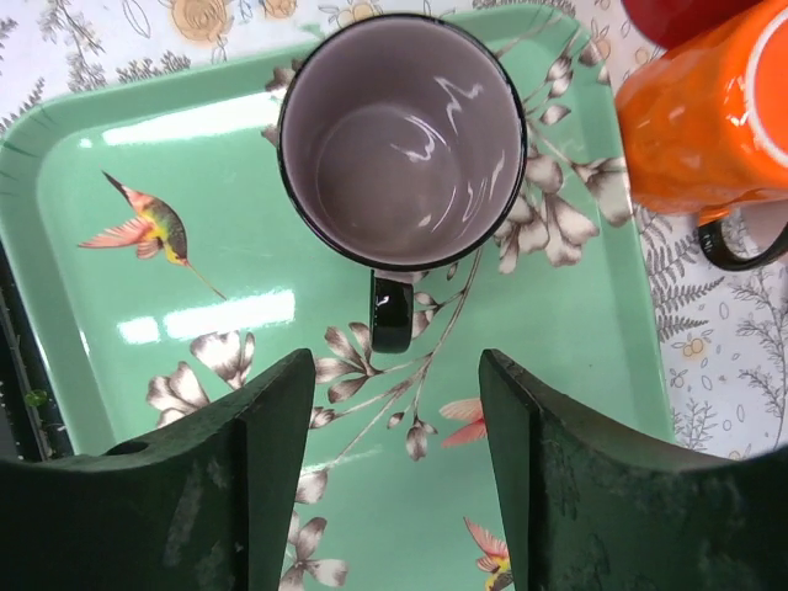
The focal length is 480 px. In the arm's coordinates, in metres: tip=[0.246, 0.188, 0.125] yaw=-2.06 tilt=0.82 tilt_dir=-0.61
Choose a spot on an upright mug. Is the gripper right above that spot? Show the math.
Upright mug: pixel (400, 136)
Spot straight below the gripper: (381, 345)
Gap right in the picture ≈ 0.014 m
Gap up in the picture ≈ 0.093 m
Picture right, in the arm's axes = (cos(yaw), sin(yaw)) = (cos(-2.06), sin(-2.06)) = (-0.470, -0.883)
Picture up, in the arm's axes = (-sin(yaw), cos(yaw)) = (0.883, -0.470)
Move = gap right × picture right + gap up × picture up = 0.014 × (-0.470, -0.883) + 0.093 × (0.883, -0.470) = (0.076, -0.056) m
New position = tip + move = (0.246, 0.188) + (0.076, -0.056) = (0.322, 0.132) m
Length of the move = √(0.076² + (-0.056)²) = 0.094 m
Lined up (within 0.02 m)? 0.094 ≥ 0.02, so no
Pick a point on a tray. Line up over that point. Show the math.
Tray: pixel (589, 350)
Spot straight below the gripper: (381, 345)
Gap right in the picture ≈ 0.126 m
Gap up in the picture ≈ -0.018 m
Picture right, in the arm's axes = (cos(yaw), sin(yaw)) = (cos(-2.06), sin(-2.06)) = (-0.470, -0.883)
Picture up, in the arm's axes = (-sin(yaw), cos(yaw)) = (0.883, -0.470)
Move = gap right × picture right + gap up × picture up = 0.126 × (-0.470, -0.883) + (-0.018) × (0.883, -0.470) = (-0.075, -0.103) m
New position = tip + move = (0.246, 0.188) + (-0.075, -0.103) = (0.171, 0.085) m
Length of the move = √((-0.075)² + (-0.103)²) = 0.127 m
Lined up before moving (within 0.02 m)? 0.127 ≥ 0.02, so no
